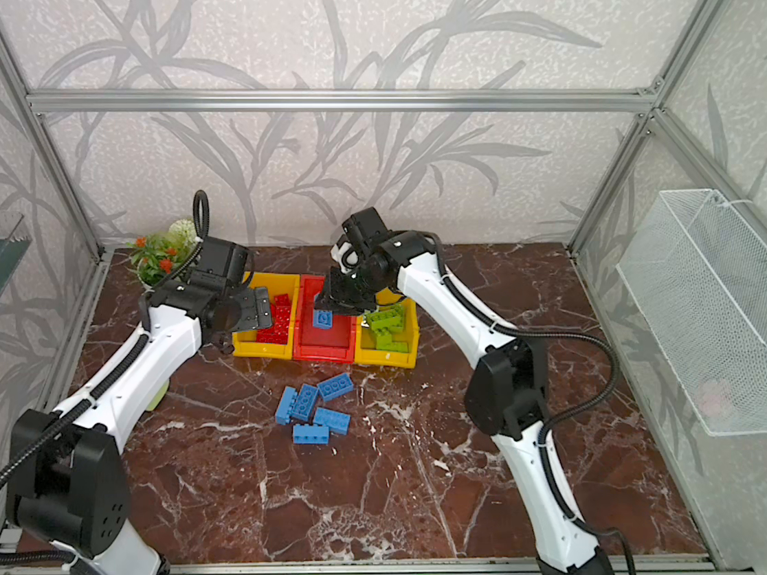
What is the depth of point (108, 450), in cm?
43.7
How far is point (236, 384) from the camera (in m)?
0.997
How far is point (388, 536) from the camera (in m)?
0.820
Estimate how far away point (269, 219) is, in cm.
121.0
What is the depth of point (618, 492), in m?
0.869
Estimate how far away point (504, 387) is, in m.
0.611
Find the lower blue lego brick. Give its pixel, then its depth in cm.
(310, 433), 90.6 cm
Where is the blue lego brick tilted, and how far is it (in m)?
(301, 407), 0.944 m
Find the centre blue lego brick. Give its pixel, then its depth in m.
(338, 422), 0.932 m
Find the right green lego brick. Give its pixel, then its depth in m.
(387, 342), 1.028 m
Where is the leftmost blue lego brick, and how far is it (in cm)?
(288, 393), 95.2 cm
